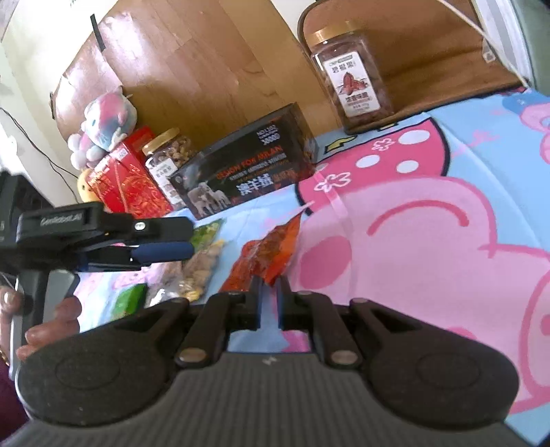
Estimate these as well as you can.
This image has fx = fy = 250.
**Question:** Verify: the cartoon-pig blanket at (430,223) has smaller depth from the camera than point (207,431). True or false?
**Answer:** False.

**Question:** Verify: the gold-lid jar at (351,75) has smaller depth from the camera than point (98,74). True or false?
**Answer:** True.

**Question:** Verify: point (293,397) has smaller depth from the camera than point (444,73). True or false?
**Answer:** True.

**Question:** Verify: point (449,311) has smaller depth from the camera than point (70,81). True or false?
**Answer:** True.

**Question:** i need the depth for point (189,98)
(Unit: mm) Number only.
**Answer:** 511

